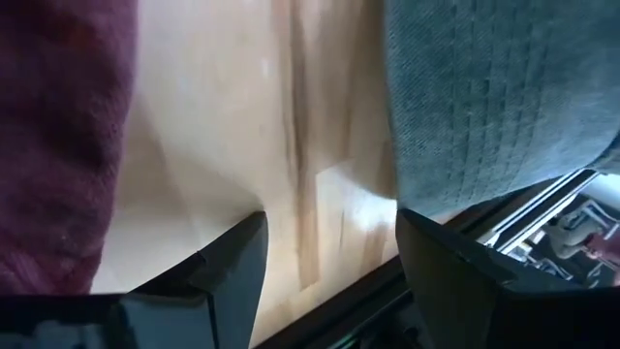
**Question:** If a vertical line is drawn on the image halfway between the maroon hat @ <58, 145> and the dark green hat @ <484, 97>, is the maroon hat @ <58, 145> to its right or left?
**Answer:** left

**Question:** To shift the view from the maroon hat @ <58, 145> toward the dark green hat @ <484, 97>, should the camera pan left or right?
**Answer:** right

